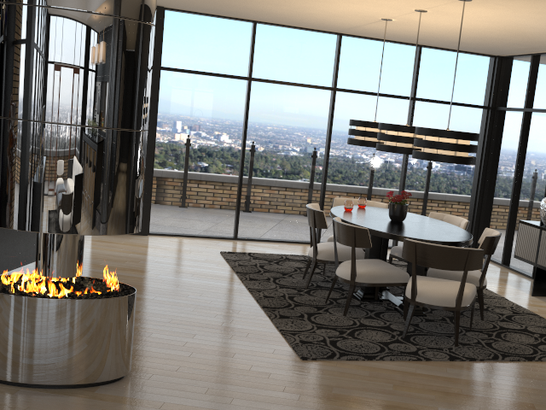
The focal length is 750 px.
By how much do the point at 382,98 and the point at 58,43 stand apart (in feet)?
20.9

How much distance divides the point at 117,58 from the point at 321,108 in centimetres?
576

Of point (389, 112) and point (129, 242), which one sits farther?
point (389, 112)

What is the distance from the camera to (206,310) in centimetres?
626

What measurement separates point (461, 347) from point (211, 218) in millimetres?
4590

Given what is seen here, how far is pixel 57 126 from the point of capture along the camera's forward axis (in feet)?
13.5

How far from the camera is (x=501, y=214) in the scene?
9.84 metres

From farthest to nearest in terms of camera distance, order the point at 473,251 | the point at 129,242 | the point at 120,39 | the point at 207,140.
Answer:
the point at 207,140 → the point at 129,242 → the point at 473,251 → the point at 120,39

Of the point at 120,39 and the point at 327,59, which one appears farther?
the point at 327,59

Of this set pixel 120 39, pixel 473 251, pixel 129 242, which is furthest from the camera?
pixel 129 242

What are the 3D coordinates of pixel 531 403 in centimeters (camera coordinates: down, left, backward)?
(128, -167, -470)

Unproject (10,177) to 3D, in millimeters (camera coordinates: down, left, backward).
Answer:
(-145, 1398, -4180)

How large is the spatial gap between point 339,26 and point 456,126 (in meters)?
2.36

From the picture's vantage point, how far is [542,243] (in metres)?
7.83

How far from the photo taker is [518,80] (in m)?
9.67

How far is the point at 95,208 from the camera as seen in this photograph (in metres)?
4.24

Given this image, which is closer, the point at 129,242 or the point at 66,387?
the point at 66,387

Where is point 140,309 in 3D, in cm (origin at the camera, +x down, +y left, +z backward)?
(84, 106, -611)

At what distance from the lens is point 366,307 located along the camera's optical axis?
22.2 ft

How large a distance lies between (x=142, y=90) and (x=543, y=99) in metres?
6.28

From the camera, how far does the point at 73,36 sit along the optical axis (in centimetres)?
408

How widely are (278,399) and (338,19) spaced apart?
5035mm

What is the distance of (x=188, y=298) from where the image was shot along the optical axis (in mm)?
6591
